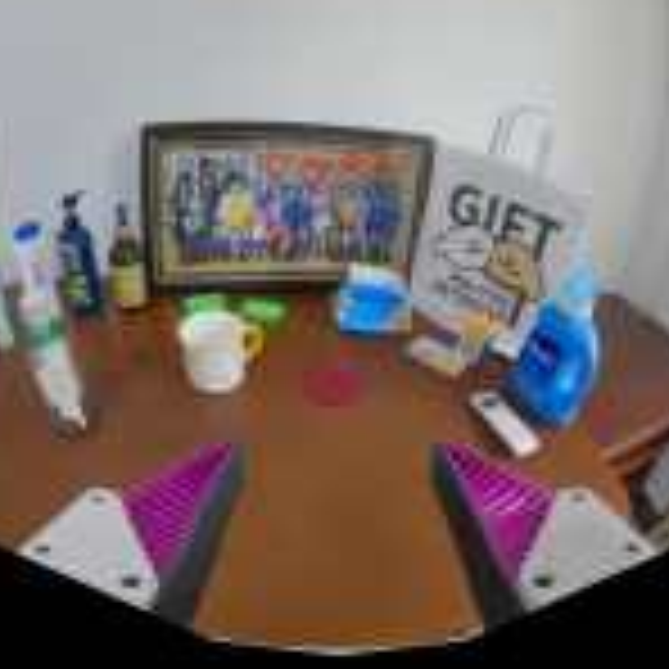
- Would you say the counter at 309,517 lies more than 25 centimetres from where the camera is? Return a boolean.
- true
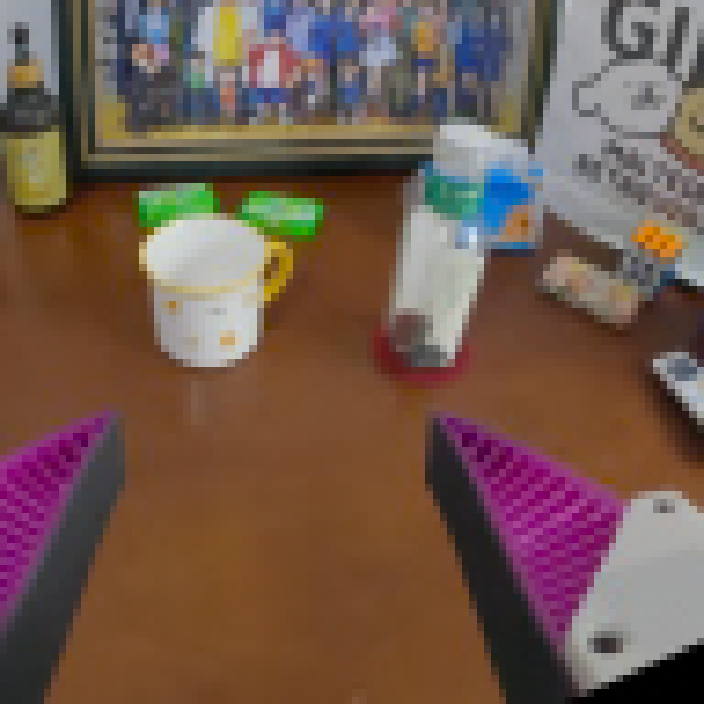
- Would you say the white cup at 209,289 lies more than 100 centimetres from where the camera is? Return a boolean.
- false
